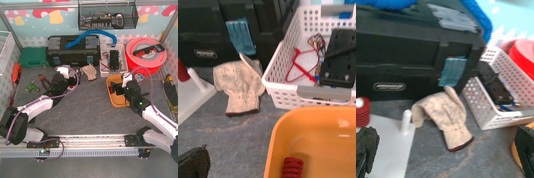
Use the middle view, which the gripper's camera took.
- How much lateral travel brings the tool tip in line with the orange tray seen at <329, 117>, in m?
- Just about 0.066 m to the right.
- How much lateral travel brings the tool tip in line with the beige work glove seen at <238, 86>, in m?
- Just about 0.097 m to the left.
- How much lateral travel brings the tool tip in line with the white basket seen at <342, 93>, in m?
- Just about 0.080 m to the right.
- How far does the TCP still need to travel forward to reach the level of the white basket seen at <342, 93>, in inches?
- 5.8 in along the approach axis.
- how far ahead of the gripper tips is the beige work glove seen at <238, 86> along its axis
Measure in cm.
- 24.6 cm more.
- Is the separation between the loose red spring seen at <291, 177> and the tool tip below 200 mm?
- Yes
